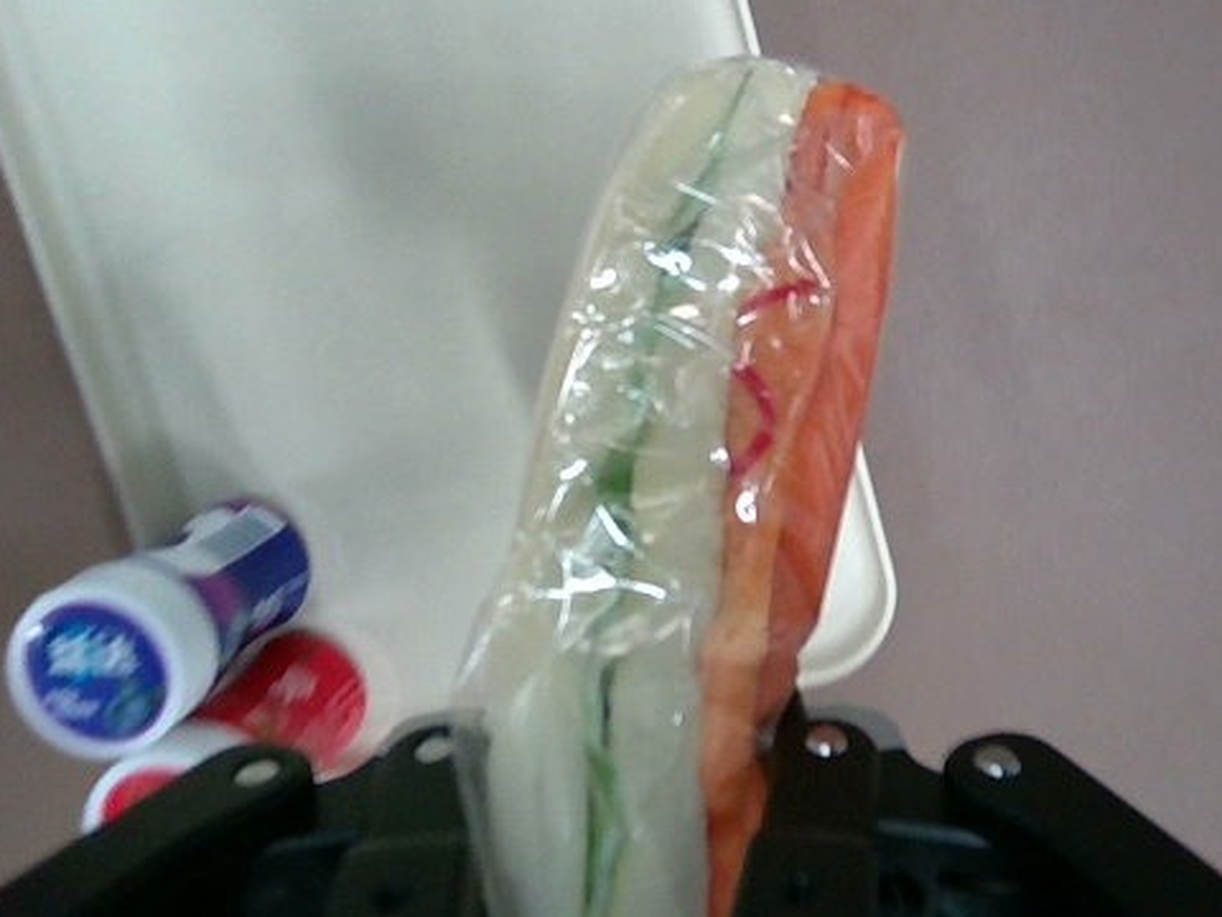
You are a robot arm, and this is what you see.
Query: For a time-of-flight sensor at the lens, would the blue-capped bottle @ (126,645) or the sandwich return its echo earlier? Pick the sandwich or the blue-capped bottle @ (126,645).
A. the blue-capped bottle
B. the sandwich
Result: B. the sandwich
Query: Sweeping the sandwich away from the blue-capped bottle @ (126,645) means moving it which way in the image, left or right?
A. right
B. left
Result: A. right
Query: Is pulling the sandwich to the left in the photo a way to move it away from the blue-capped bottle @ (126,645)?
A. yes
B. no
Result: B. no
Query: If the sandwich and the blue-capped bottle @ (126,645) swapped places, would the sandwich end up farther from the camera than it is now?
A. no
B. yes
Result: B. yes
